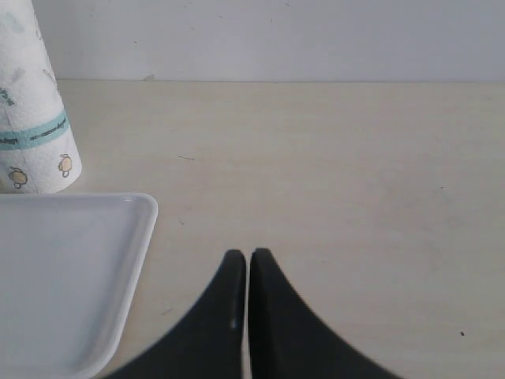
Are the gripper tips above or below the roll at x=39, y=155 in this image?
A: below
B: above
A
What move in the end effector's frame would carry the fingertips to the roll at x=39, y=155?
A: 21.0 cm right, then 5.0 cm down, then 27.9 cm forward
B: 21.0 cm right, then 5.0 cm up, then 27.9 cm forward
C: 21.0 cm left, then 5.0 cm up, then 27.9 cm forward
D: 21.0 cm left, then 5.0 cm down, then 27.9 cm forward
D
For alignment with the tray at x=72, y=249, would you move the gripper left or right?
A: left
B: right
A
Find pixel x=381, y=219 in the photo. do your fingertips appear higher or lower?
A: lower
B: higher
A
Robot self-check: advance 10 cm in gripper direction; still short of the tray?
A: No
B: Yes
B
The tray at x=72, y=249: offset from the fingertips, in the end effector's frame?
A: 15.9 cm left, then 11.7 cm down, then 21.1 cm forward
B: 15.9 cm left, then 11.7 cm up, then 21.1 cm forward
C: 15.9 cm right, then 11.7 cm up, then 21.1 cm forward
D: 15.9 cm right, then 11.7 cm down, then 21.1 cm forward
A
